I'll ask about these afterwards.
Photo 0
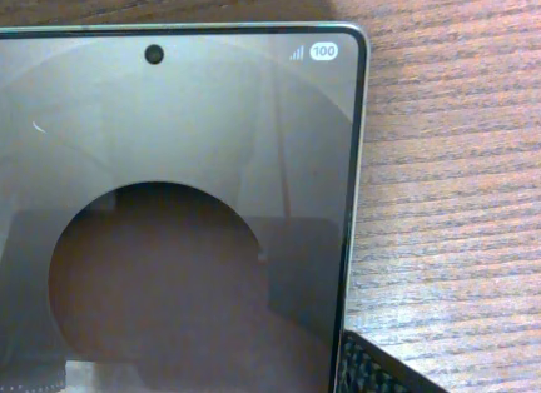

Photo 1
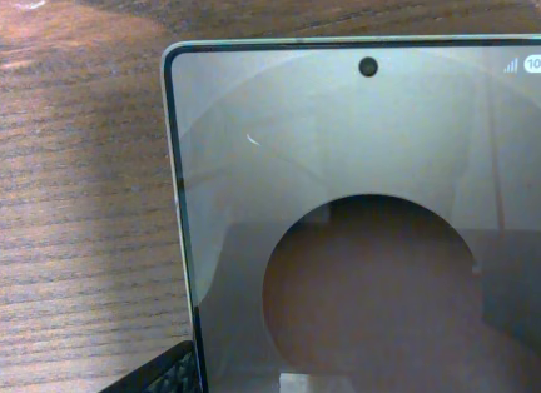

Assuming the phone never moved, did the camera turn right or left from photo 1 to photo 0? right
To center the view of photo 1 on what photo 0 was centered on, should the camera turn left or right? right
